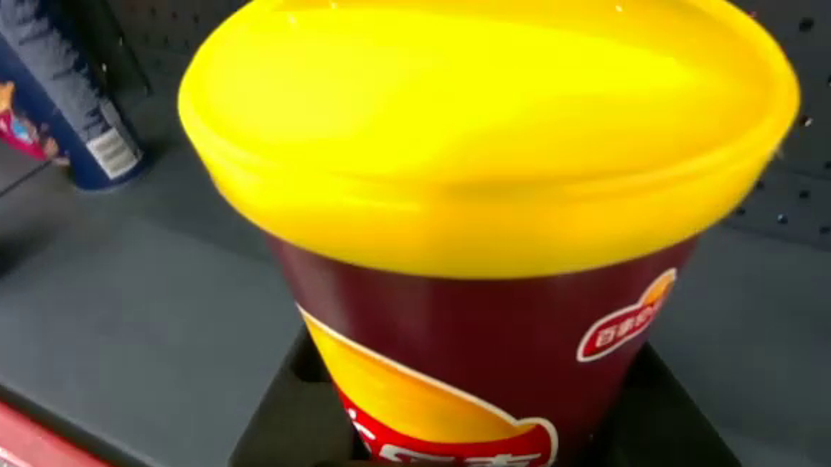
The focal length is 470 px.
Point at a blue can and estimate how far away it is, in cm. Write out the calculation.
Position in the image: (26, 58)
Endpoints: (11, 111), (88, 66)
Size in the image = sqrt((88 - 11)**2 + (111 - 66)**2) = 89 px
Physical size ~ 5.9 cm
Depth = focal length * physical size / size in the image = 470 * 5.9 / 89 = 31.2 cm
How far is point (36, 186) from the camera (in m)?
0.39
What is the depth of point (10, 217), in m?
0.37
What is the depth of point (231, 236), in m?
0.35
